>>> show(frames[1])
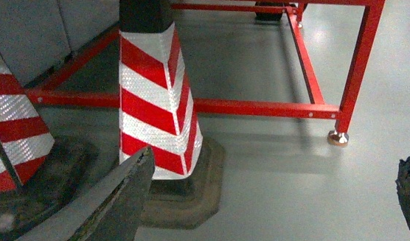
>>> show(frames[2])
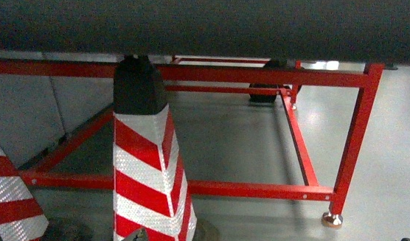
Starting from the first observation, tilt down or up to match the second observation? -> up
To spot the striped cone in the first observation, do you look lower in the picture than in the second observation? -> no
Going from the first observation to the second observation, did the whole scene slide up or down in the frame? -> down
